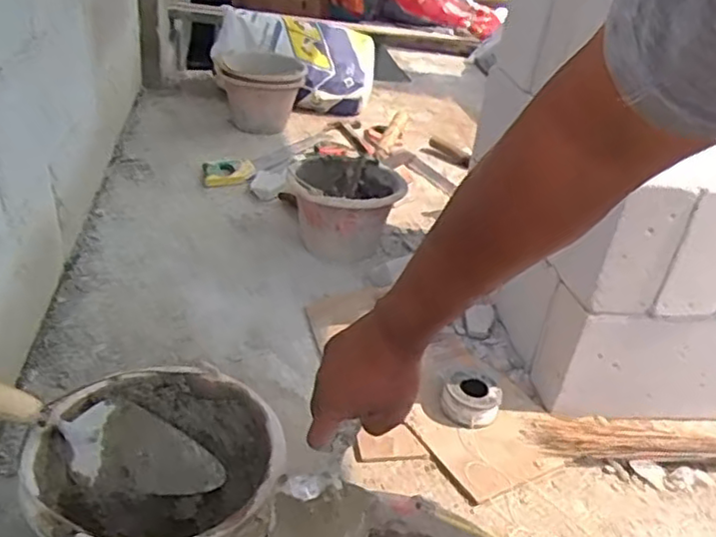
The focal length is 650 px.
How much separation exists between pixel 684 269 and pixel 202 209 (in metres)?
1.033

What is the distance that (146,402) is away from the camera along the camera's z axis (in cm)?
73.7

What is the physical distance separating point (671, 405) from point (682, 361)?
0.080 m

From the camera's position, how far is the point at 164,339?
3.497ft

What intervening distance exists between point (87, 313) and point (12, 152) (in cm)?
43.3

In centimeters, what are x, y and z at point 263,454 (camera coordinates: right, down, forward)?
(-10.6, 20.7, 72.1)

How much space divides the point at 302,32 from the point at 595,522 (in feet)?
6.024

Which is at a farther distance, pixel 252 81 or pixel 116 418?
pixel 252 81

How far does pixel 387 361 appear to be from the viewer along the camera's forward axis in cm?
54.2

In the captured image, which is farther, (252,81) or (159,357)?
(252,81)

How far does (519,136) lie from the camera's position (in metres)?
0.406

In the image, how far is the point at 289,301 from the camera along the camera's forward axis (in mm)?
1215

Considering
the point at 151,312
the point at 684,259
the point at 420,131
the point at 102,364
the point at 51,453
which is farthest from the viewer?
the point at 420,131

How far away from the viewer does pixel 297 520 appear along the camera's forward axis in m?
0.569

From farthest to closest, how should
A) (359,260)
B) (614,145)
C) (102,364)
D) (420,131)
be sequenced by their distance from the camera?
(420,131)
(359,260)
(102,364)
(614,145)

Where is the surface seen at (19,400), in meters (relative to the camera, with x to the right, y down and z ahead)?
(-0.335, 0.131, 0.640)

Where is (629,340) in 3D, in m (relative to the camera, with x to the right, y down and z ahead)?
(0.402, 0.107, 0.965)

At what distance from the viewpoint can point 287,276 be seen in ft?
4.297

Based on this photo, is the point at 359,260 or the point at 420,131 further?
the point at 420,131

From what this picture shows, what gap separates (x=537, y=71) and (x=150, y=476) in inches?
33.46

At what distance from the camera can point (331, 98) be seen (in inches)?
87.33

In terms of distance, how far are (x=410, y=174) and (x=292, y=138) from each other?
42.6cm

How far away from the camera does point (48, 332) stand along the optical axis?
3.437ft
